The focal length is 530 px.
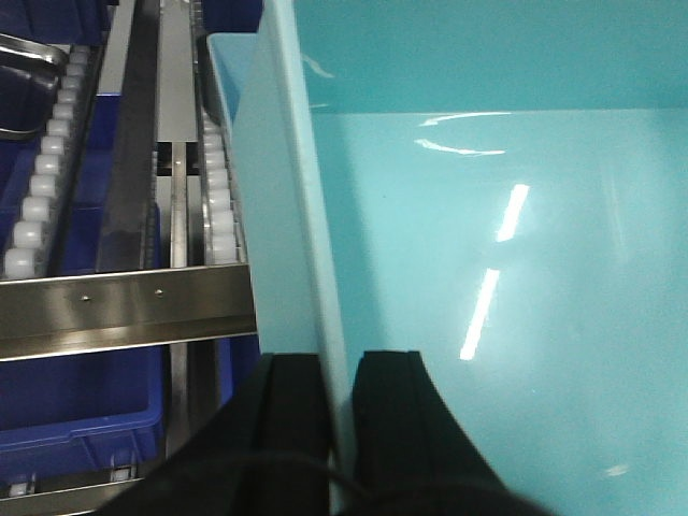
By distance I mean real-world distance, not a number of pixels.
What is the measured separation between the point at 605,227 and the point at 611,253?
1.3 centimetres

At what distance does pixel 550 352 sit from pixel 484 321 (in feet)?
0.11

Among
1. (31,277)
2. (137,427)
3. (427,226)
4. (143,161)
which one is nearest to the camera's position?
(427,226)

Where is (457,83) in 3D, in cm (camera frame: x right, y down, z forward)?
(5.4, -6.5, 22.9)

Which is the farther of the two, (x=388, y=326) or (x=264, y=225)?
(x=388, y=326)

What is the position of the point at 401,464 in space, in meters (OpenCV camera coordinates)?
(0.010, 0.033, 0.076)

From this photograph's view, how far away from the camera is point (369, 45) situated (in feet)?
0.65

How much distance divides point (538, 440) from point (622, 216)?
118 mm

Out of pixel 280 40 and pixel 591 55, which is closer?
pixel 280 40

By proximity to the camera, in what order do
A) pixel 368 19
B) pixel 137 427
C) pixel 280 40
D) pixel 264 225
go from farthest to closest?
1. pixel 137 427
2. pixel 368 19
3. pixel 264 225
4. pixel 280 40

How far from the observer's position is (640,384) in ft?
0.80

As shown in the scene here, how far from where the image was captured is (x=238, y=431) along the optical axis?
0.09 m

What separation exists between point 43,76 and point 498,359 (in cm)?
69.7

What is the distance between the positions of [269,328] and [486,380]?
10.5cm

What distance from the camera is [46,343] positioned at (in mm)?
437

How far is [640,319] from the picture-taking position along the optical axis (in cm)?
25.2

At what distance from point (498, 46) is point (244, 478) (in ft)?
0.66

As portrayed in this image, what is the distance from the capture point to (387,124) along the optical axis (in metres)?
0.24

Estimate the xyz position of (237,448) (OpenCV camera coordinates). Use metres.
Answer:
(-0.014, 0.032, 0.080)

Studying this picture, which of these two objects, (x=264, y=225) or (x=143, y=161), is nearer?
(x=264, y=225)

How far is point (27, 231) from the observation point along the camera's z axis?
1.480 feet

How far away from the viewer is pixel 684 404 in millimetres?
242

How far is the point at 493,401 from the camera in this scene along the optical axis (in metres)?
0.21
